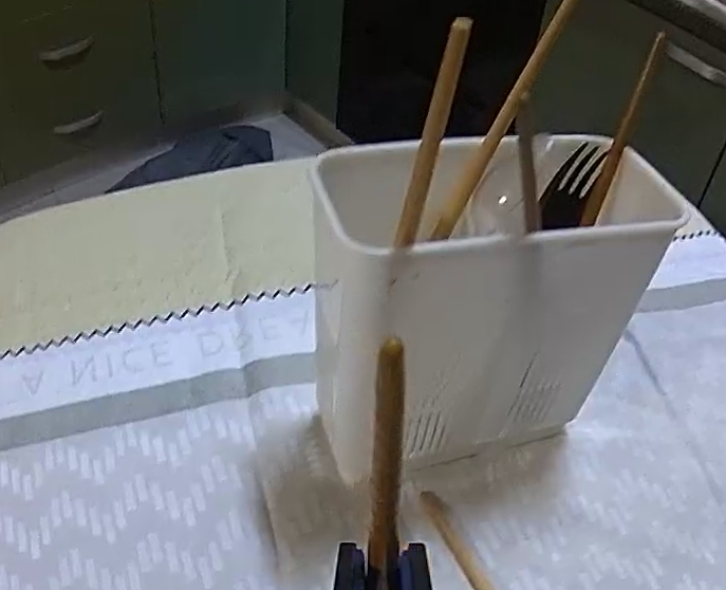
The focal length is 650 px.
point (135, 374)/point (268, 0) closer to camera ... point (135, 374)
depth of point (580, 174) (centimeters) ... 28
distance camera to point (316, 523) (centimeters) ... 30
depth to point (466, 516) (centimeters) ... 31
